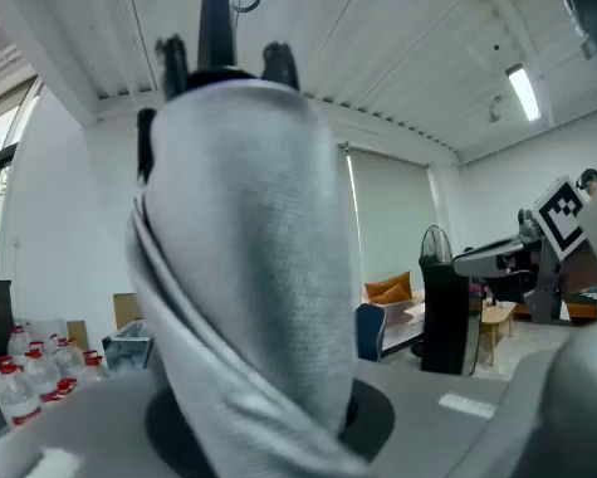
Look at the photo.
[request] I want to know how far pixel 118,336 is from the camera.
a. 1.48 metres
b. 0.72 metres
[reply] b.
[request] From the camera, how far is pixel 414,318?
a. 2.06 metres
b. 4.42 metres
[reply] a.
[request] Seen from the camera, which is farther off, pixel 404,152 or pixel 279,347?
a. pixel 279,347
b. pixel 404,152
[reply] b.
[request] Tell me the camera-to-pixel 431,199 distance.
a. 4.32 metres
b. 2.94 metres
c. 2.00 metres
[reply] b.
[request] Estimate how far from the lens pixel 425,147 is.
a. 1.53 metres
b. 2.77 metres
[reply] b.
